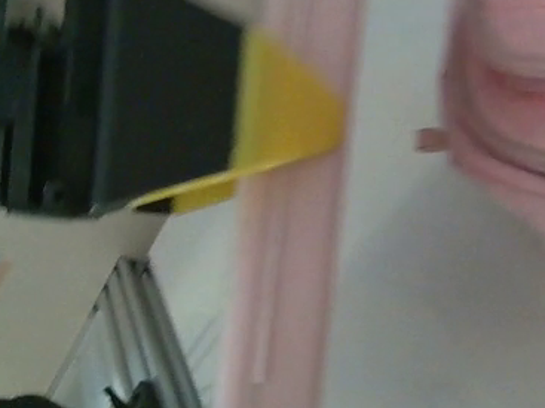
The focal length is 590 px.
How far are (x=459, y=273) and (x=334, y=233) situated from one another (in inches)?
6.23

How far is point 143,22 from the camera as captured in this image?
5.70 inches

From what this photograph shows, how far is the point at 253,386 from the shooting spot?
0.164 metres

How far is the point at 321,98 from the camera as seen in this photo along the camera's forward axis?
16.3 centimetres

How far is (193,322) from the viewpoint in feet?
1.704

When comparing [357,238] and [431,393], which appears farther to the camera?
[357,238]

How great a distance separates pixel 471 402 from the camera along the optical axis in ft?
0.876

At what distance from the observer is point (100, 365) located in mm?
657

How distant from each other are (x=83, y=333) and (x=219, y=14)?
65.9cm

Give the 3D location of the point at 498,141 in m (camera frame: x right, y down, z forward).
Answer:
(0.083, -0.023, 0.210)

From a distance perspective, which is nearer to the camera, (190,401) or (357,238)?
(357,238)

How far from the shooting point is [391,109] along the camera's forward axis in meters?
0.397

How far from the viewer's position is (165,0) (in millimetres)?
146

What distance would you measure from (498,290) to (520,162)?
98 mm

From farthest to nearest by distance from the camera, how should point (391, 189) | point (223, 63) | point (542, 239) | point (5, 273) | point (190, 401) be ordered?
point (5, 273), point (190, 401), point (391, 189), point (542, 239), point (223, 63)

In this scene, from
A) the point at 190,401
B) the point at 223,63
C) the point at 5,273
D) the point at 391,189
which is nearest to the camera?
the point at 223,63

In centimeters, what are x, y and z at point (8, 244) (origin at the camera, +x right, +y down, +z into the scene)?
(-29.5, 4.6, 67.0)

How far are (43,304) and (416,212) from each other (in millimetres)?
536

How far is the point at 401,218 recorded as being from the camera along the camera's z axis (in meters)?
0.350

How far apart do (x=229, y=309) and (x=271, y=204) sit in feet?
0.106

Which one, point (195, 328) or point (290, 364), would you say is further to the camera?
point (195, 328)

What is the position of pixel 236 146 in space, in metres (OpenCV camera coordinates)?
(-0.009, -0.014, 0.149)
